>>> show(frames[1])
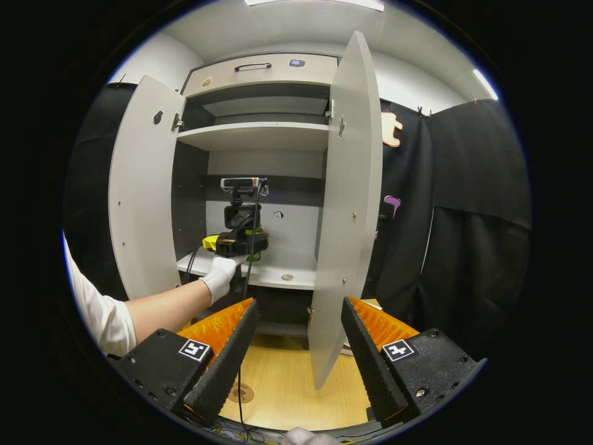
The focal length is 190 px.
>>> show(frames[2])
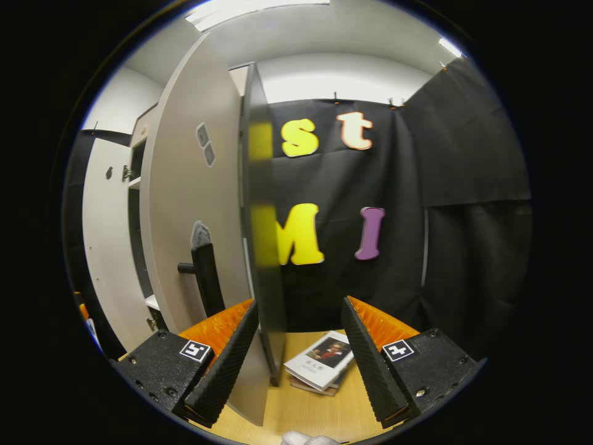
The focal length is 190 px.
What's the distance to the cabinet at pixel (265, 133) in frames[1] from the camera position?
48 centimetres from the camera.
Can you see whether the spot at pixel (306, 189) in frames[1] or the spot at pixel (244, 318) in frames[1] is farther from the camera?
That would be the spot at pixel (306, 189) in frames[1].
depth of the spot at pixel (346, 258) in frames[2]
92 centimetres.
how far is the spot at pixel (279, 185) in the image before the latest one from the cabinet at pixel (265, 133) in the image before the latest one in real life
Looks like 29 centimetres.
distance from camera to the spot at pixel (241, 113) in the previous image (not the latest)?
It's 61 centimetres away.
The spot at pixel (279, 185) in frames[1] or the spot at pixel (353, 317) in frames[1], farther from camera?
The spot at pixel (279, 185) in frames[1] lies farther out.
